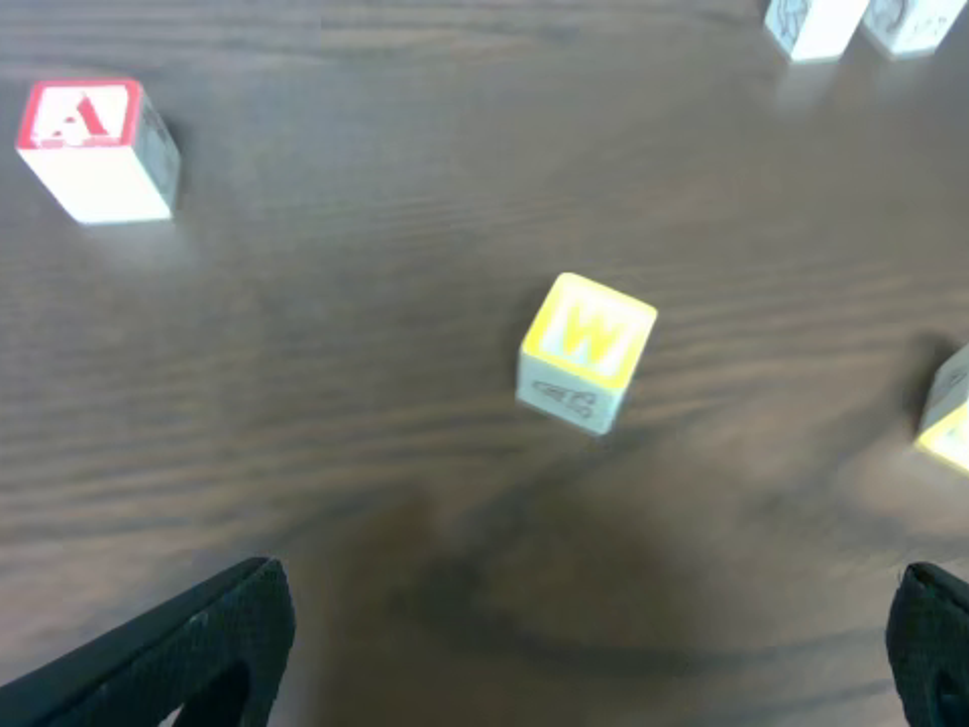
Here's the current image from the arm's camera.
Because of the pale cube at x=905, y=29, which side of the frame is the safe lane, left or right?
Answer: left
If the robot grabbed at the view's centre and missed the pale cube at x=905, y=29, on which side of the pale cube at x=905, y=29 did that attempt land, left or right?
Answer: left
